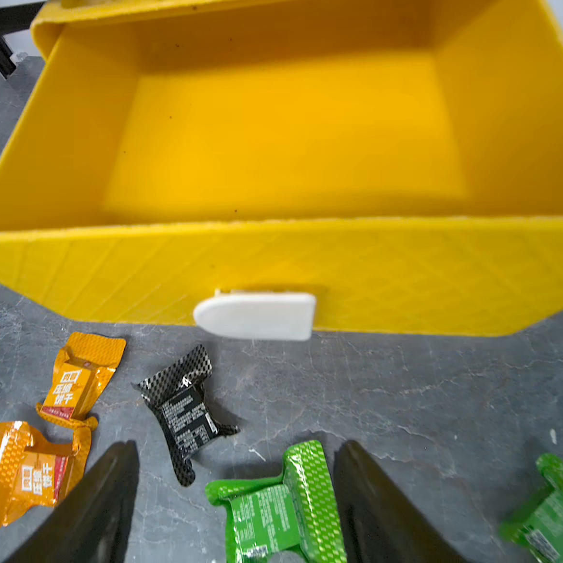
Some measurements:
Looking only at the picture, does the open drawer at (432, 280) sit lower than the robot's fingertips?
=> No
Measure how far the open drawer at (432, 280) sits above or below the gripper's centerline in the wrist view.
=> 4.8 centimetres up
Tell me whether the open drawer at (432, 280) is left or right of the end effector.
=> Right
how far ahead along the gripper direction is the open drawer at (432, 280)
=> Approximately 1.5 centimetres
